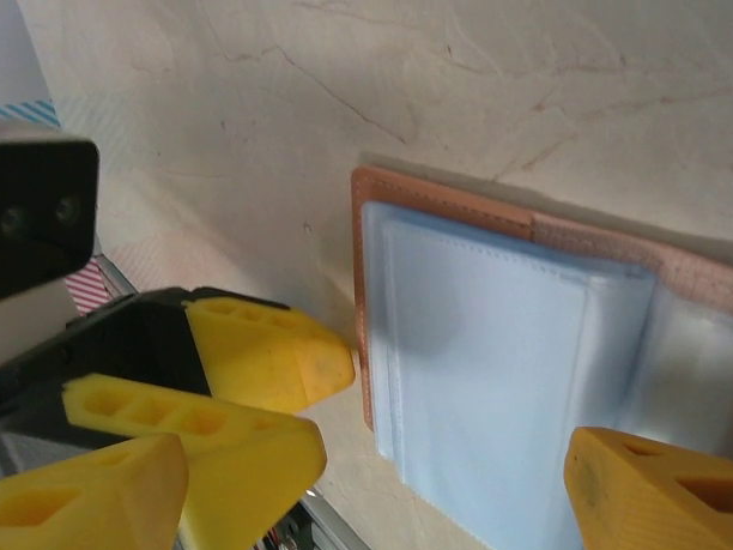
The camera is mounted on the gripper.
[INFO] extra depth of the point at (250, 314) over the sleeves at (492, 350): 6.8 cm
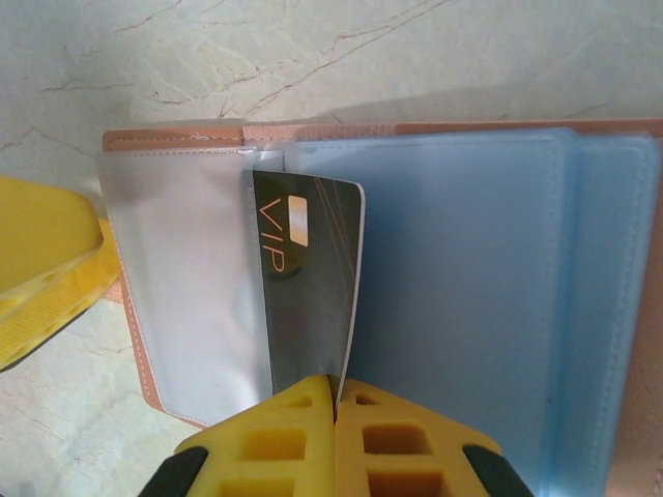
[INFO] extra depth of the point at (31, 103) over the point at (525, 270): 7.0 cm
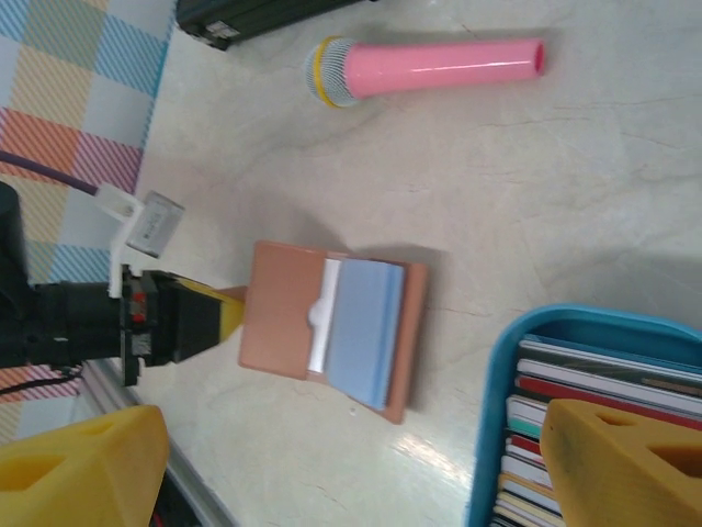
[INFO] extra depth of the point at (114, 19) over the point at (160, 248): 33.2 cm
